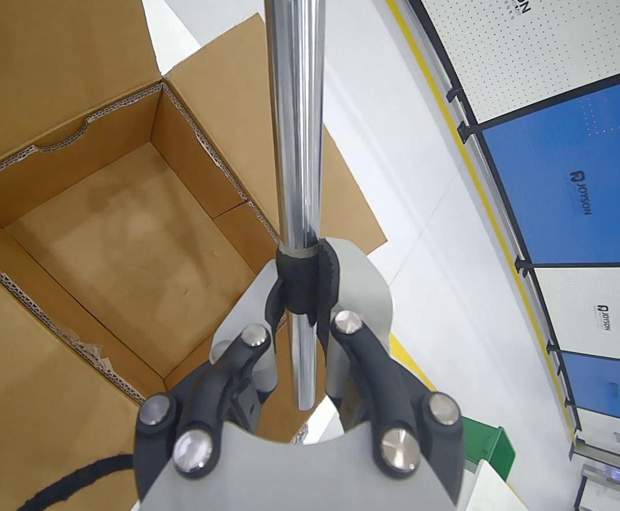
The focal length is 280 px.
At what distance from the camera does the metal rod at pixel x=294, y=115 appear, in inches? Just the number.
3.3
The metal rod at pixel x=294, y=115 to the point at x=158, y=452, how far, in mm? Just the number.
95
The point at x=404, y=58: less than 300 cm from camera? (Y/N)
Y.
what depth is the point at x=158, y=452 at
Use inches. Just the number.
2.5
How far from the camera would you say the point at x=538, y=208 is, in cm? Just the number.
215.5
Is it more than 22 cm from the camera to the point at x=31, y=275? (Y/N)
Y.
